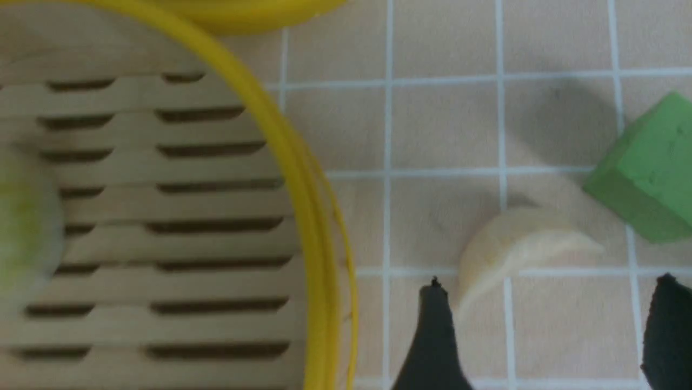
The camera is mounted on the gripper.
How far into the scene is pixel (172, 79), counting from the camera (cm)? ~20.5 cm.
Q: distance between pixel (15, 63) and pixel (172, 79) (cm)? ~7.2 cm.
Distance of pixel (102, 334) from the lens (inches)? ~7.3 in.
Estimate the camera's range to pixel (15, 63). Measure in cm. ~21.2 cm.
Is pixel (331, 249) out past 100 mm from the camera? Yes.
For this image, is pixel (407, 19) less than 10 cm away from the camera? No.
